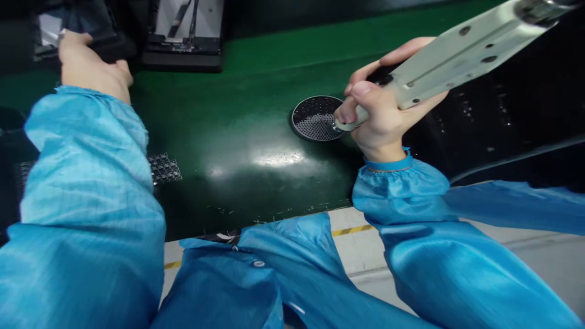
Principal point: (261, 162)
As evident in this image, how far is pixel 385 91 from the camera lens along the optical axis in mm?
124

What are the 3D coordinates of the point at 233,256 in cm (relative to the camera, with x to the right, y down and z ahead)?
(-5.6, 24.8, 28.4)

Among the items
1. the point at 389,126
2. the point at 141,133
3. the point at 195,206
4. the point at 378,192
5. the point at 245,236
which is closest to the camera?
the point at 389,126

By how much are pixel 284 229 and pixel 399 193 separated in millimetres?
293

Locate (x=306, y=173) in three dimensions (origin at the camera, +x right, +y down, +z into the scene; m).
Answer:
(0.088, 0.028, 0.278)

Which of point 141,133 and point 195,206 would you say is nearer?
point 141,133

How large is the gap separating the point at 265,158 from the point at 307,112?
14.5 centimetres

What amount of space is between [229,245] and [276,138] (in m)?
0.36

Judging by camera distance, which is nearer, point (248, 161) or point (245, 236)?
point (248, 161)

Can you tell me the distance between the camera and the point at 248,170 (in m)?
0.28

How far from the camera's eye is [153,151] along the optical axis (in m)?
0.28

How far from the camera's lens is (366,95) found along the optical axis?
13.2 cm

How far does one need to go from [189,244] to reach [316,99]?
23.35 inches

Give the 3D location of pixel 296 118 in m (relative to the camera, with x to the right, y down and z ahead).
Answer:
(0.069, -0.114, 0.279)

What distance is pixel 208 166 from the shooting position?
0.923 ft

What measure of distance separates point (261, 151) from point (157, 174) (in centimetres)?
21.3

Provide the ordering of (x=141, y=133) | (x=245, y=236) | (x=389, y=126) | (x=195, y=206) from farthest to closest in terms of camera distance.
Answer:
(x=245, y=236) > (x=195, y=206) > (x=141, y=133) > (x=389, y=126)

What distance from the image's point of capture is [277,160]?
28.0 cm

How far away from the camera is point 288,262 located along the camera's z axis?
0.27 metres

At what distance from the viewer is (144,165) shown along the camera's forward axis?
188 mm

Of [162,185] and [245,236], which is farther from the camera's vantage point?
[245,236]

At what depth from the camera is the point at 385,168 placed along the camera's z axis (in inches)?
8.28

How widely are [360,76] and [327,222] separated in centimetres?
46.0
